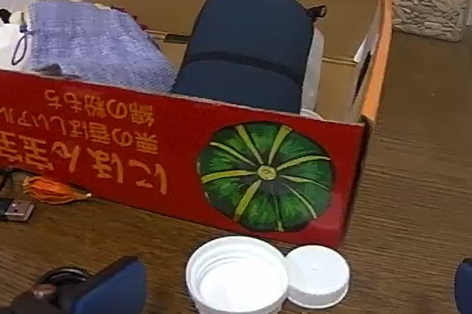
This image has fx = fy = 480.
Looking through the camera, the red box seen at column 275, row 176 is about 20.3 centimeters away.
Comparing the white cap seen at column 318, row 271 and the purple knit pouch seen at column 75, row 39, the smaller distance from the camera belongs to the white cap.
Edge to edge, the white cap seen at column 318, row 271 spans 2.6 centimeters.
